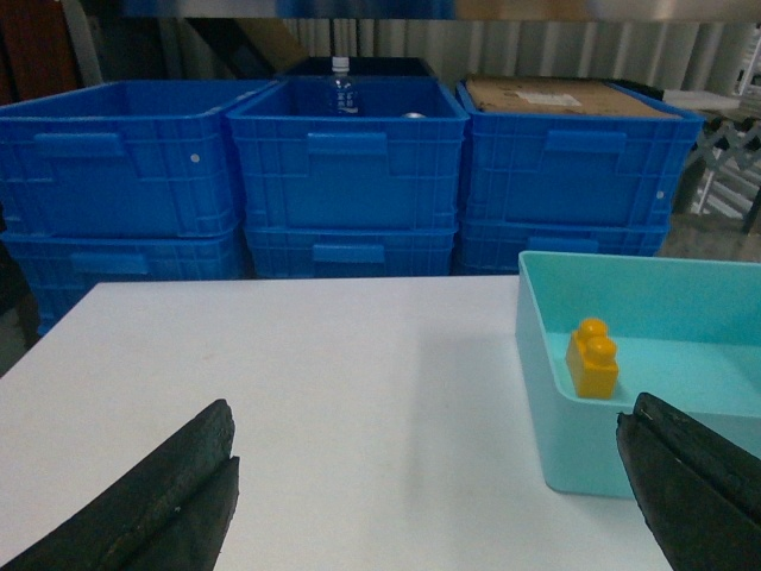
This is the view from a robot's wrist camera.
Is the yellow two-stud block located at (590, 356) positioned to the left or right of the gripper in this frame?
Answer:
Right.
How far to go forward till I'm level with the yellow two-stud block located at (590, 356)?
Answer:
Around 0.286 m.
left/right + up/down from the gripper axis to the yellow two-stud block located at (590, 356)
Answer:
Right by 0.177 m and down by 0.209 m.
